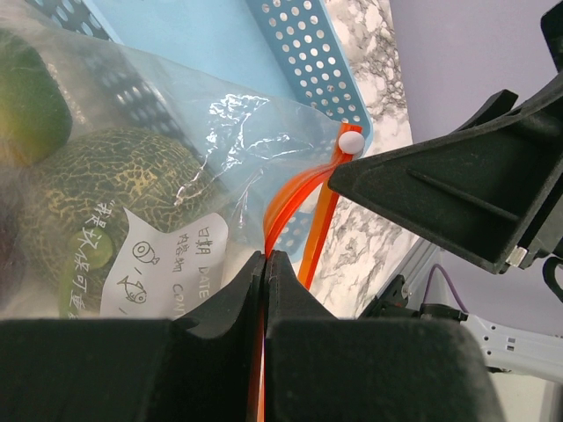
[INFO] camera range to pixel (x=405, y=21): 63.5 centimeters
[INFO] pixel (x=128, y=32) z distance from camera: 28.3 centimeters
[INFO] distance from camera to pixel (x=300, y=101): 43.5 centimeters
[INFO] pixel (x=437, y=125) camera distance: 68.5 centimeters
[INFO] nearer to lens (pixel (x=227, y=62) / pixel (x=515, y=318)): Pixel (x=227, y=62)
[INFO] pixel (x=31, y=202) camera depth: 14.2 centimeters
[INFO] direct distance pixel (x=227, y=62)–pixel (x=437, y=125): 49.2 centimeters
